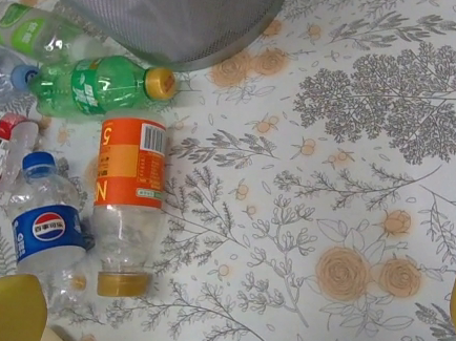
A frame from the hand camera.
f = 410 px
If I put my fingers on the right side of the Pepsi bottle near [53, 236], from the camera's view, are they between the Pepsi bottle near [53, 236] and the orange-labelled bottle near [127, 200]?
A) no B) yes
B) yes
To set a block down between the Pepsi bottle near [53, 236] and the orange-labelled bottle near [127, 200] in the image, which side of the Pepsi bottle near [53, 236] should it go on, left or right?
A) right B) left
A) right
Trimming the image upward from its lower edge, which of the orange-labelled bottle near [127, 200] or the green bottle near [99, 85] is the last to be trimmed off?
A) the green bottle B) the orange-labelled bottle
A) the green bottle
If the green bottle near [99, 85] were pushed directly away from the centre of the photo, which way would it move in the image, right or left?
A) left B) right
A) left
